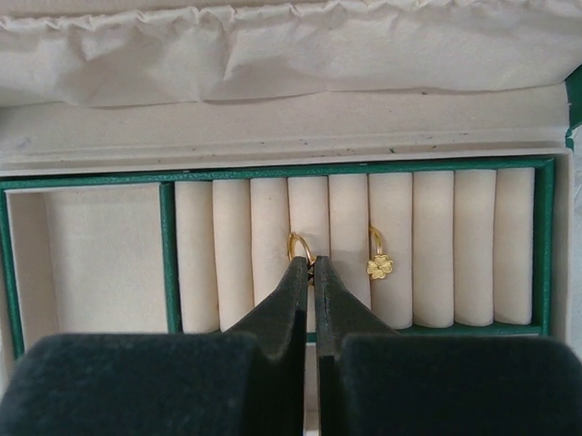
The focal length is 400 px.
Prompt: is the point at x=95, y=178 further away than 6 centimetres from cam
Reply YES or NO.
Response: YES

Prompt: The point at x=475, y=325 — depth? In cm, please. Tell me briefly.
Response: Estimated at 15.2 centimetres.

Prompt: Give me the depth of the point at x=436, y=248. In cm, please. Tell me briefly.
Response: Close to 15.1 centimetres.

Prompt: How far away does the point at x=361, y=263 sit from the point where this was shot? In cm, please. Tell me briefly.
Response: I'd estimate 15.4 centimetres.

Prompt: Pick the farther one: the point at x=272, y=151 or the point at x=294, y=50. Tell me briefly.
Response: That's the point at x=272, y=151.

